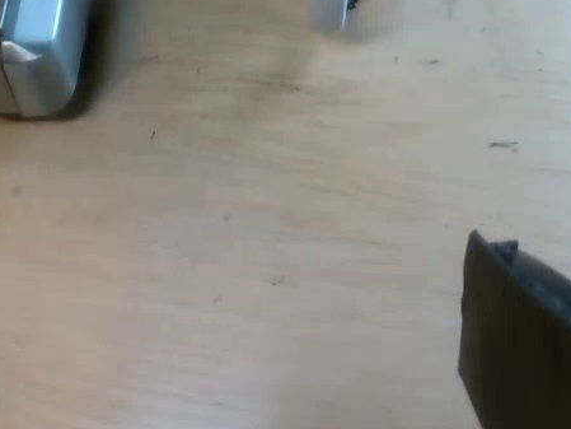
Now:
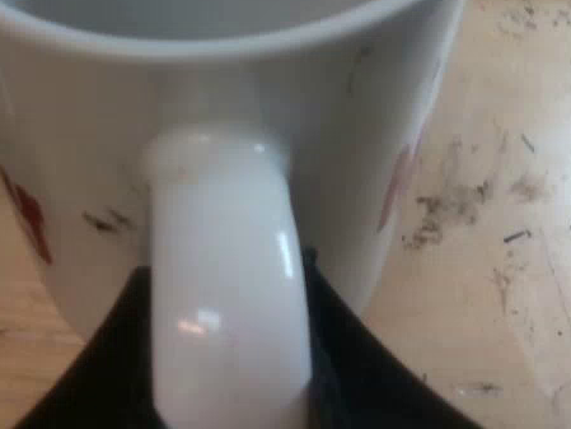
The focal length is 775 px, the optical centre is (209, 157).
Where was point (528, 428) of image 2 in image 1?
[457, 79]
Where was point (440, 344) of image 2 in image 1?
[409, 40]
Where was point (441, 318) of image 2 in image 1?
[411, 26]
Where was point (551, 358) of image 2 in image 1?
[475, 42]
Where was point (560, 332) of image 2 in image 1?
[485, 28]
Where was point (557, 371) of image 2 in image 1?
[478, 48]
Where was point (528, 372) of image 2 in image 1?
[460, 50]
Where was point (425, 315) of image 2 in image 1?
[401, 25]
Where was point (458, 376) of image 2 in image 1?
[418, 55]
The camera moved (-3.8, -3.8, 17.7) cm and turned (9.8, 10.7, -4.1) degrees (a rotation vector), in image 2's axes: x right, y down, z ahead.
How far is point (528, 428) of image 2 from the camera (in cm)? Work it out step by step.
In image 1: (457, 79)
Lens distortion: small
Corrected for the turn = (457, 79) rotated by (-9.8, -10.7, 4.1) degrees = (304, 225)
Disparity in x = 304 - 528 = -224 px
Pixels from centre = 304 - 209 = 95 px
Depth = (focal length * move right - pixels from centre * move ahead) / disparity = (775 * (-3.8) - 95 * 17.7) / (-224) = (-2945 - 1681.5) / (-224) = -4626.5 / (-224) = 20.7 cm
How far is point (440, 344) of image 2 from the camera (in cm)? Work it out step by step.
In image 1: (409, 40)
Lens distortion: small
Corrected for the turn = (409, 40) rotated by (-9.8, -10.7, 4.1) degrees = (262, 184)
Disparity in x = 262 - 440 = -178 px
Pixels from centre = 262 - 209 = 53 px
Depth = (focal length * move right - pixels from centre * move ahead) / disparity = (775 * (-3.8) - 53 * 17.7) / (-178) = (-2945 - 938.1) / (-178) = -3883.1 / (-178) = 21.8 cm
